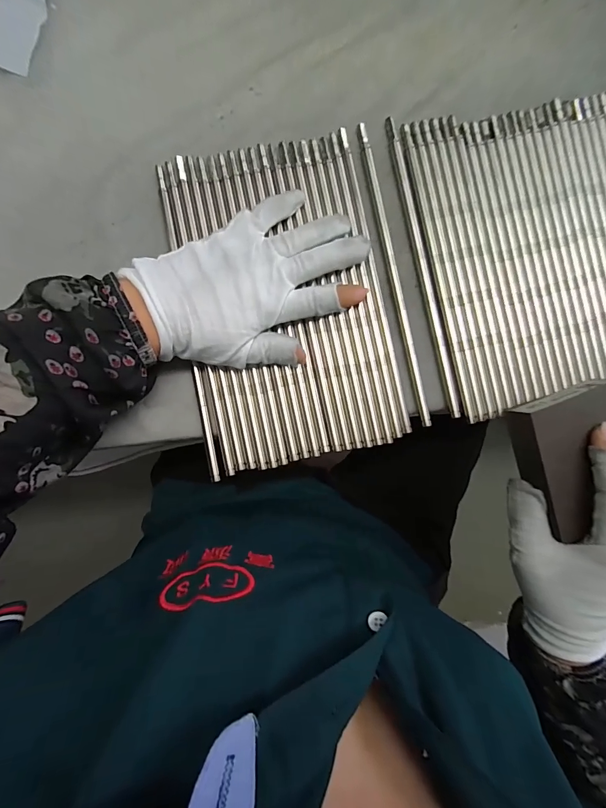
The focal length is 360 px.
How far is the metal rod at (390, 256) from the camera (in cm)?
27.9
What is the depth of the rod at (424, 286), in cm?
28.2
